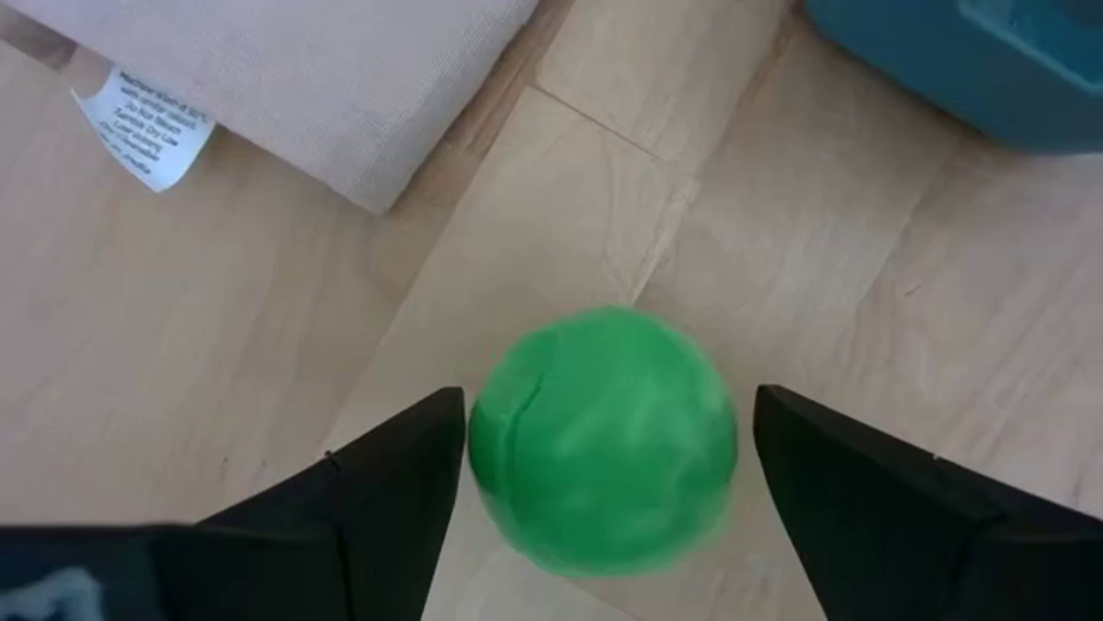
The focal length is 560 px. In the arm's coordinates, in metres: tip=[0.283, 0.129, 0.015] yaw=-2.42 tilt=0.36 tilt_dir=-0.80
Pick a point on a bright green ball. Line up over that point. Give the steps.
Bright green ball: at (602, 440)
Where the gripper would land: (607, 406)
Gap right in the image ≈ -0.004 m
Gap up in the image ≈ 0.000 m
Image right, in the arm's axes = (cos(yaw), sin(yaw)) = (cos(-2.42), sin(-2.42)) = (-0.751, -0.661)
Image up, in the arm's axes = (-sin(yaw), cos(yaw)) = (0.661, -0.751)
Move = gap right × image right + gap up × image up = -0.004 × (-0.751, -0.661) + 0.000 × (0.661, -0.751) = (0.003, 0.003) m
Target = tip + move = (0.283, 0.129) + (0.003, 0.003) = (0.286, 0.132) m
Distance to move = √(0.003² + 0.003²) = 0.004 m
Lined up already (within 0.02 m)? 0.004 < 0.02, so yes
